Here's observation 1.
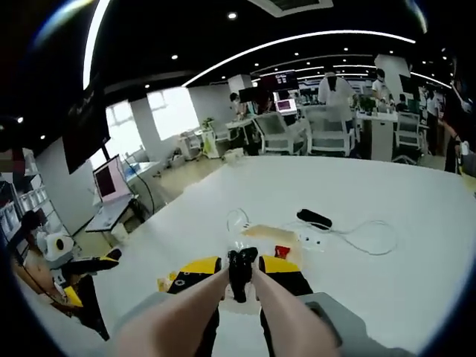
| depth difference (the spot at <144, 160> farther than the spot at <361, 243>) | 384.7 cm |
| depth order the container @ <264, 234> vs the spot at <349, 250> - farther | the container @ <264, 234> |
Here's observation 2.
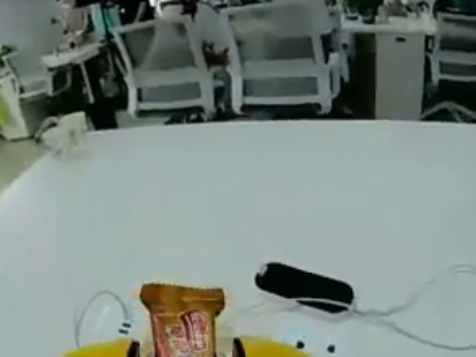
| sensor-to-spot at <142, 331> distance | 35.0 cm |
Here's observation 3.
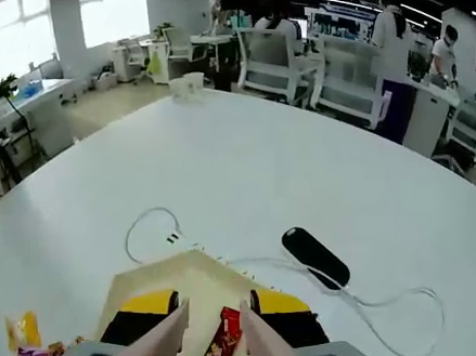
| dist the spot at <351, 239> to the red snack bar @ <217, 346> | 25.8 cm |
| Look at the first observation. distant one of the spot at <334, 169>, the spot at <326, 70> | the spot at <326, 70> |
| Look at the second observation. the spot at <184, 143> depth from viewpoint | 77.9 cm |
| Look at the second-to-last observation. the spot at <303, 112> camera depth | 168.3 cm |
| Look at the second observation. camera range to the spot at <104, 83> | 371.6 cm |
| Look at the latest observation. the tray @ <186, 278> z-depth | 27.1 cm |
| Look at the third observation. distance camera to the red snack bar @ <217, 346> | 19.6 cm |
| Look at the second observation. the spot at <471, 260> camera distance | 37.8 cm |
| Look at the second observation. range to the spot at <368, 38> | 232.8 cm |
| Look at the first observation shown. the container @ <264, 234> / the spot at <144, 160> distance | 485.4 cm |
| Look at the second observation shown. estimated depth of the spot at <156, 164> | 70.1 cm |
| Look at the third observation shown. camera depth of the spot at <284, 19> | 133.2 cm |
